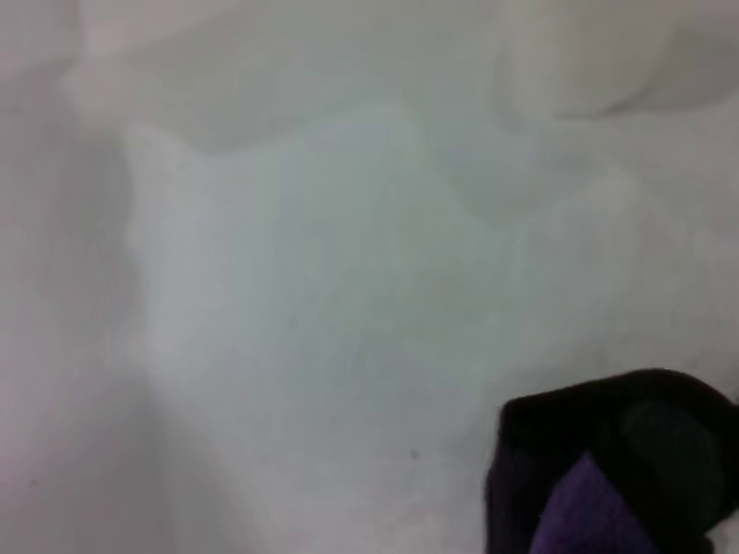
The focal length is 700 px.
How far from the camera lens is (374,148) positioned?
282 millimetres

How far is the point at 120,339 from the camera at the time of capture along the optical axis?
28.5 centimetres

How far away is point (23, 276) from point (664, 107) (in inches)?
10.30

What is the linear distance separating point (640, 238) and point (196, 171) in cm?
17.8

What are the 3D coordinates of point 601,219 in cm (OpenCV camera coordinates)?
(8.1, -2.1, 25.3)

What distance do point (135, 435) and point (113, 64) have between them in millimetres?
160

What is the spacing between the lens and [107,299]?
291 millimetres

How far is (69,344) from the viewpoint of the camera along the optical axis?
0.289m

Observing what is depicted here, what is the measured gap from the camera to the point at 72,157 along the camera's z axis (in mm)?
303

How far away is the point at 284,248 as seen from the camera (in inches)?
10.98

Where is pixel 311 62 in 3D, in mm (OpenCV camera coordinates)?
(-28, -91, 295)

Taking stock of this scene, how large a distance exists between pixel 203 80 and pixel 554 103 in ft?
0.487

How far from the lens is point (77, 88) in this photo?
0.307m

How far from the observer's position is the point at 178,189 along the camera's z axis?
295mm

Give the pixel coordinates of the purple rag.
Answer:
[612, 478]
